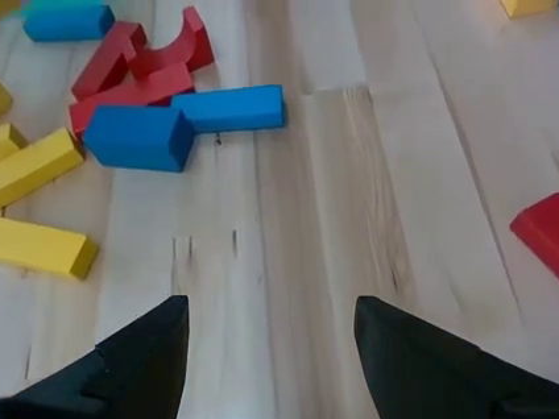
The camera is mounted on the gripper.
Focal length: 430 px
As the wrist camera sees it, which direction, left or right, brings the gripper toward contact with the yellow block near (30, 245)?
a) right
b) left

b) left

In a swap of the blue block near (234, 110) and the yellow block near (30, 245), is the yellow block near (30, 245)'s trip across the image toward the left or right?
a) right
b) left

a) right

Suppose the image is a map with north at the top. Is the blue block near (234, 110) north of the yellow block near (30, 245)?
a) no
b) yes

b) yes

